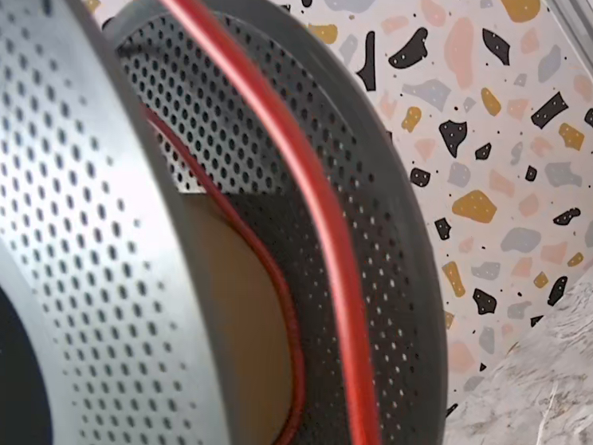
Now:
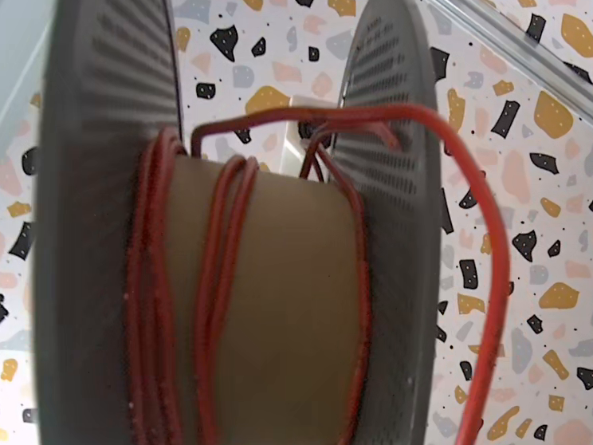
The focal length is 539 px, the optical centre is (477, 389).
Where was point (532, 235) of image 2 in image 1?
[462, 127]
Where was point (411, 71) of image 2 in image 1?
moved
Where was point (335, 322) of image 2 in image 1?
moved
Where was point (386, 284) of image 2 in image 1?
moved
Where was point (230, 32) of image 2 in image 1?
out of view
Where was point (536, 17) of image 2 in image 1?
out of view
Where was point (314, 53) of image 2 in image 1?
out of view
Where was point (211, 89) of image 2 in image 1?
out of view
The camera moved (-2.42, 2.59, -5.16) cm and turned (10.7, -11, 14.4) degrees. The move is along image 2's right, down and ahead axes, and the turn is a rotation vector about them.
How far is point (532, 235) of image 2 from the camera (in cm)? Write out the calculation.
Match in image 1: (462, 127)
Lens distortion: small, but non-square pixels can throw off triangulation
Depth by eye ≈ 83.0 cm
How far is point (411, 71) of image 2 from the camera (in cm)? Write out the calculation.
Match in image 1: it moved, so can't triangulate
Depth by eye ≈ 12.9 cm
